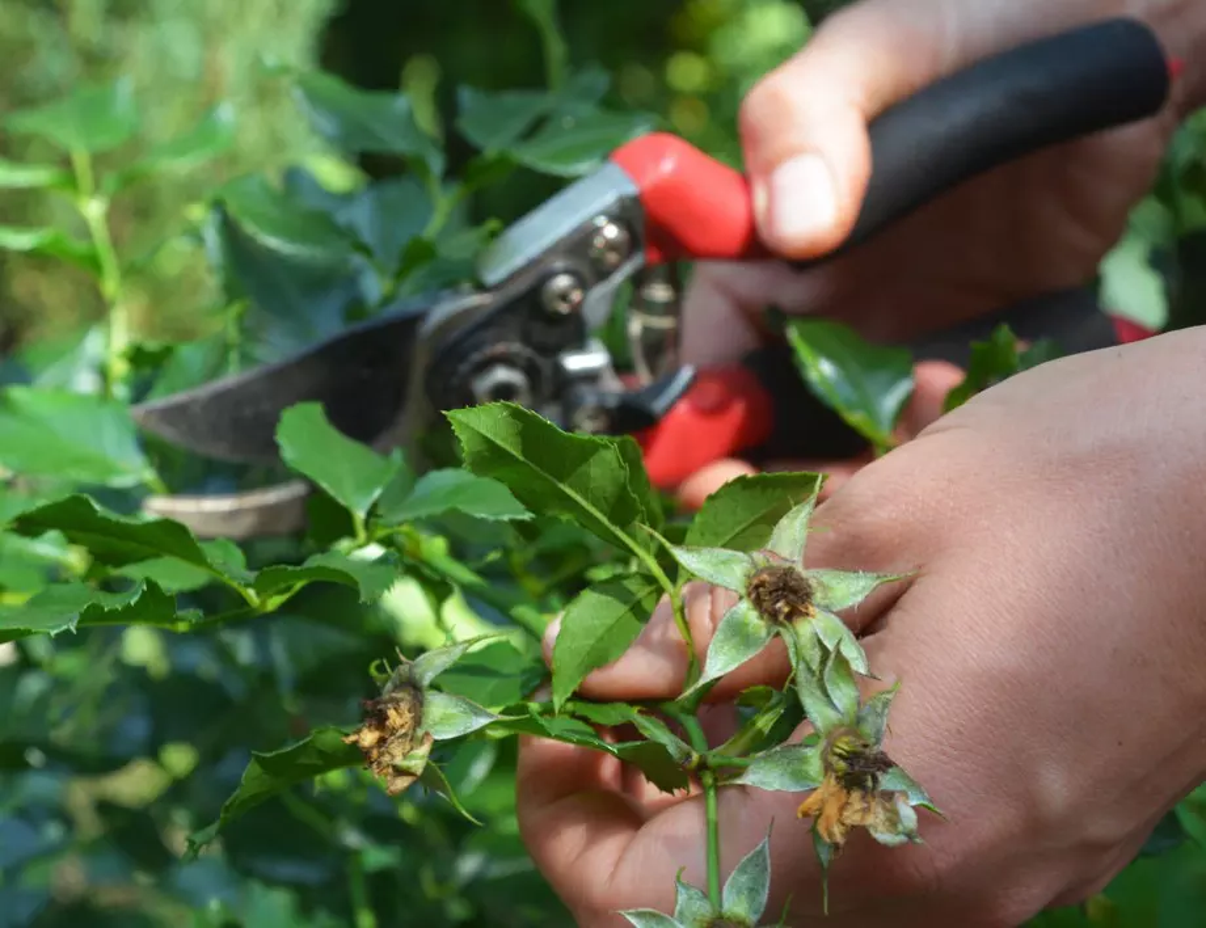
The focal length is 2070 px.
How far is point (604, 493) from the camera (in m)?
0.284
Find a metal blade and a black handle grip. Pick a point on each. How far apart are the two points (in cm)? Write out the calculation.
Metal blade: at (300, 378), depth ≈ 37.2 cm
Black handle grip: at (1008, 116), depth ≈ 38.8 cm
Difference in the image plane ≈ 14.0 cm
Depth difference = 38.8 - 37.2 = 1.6 cm
Distance = √(difference in the image plane² + depth difference²) = √(14.0² + 1.6²) = 14.1 cm
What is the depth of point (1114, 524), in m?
0.285
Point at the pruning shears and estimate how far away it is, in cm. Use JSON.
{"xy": [645, 247], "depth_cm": 38.7}
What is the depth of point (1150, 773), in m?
0.289
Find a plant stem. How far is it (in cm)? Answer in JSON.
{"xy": [108, 274], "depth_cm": 38.4}
